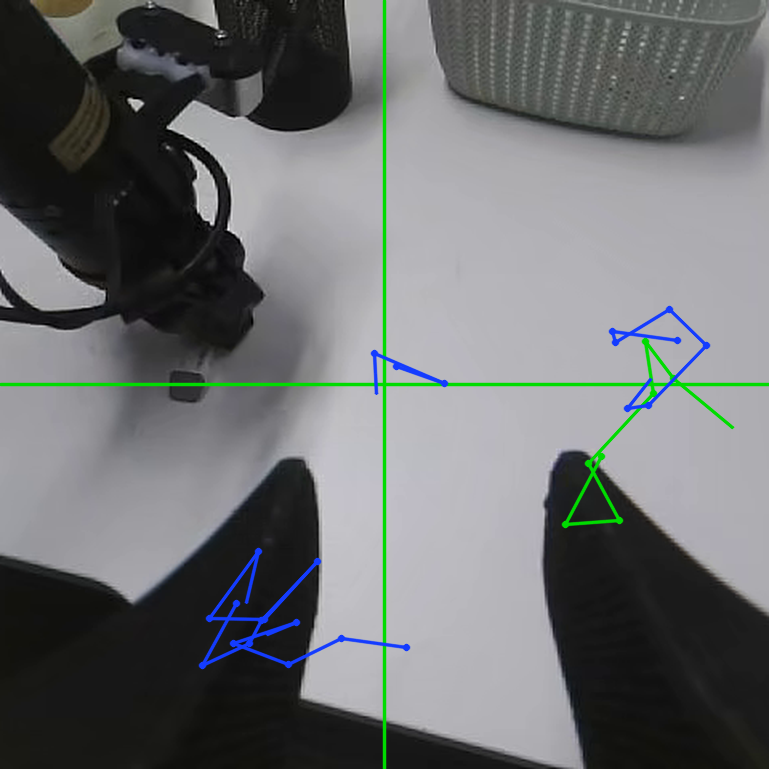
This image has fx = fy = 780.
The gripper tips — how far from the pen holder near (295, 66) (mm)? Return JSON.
{"value_mm": 399}
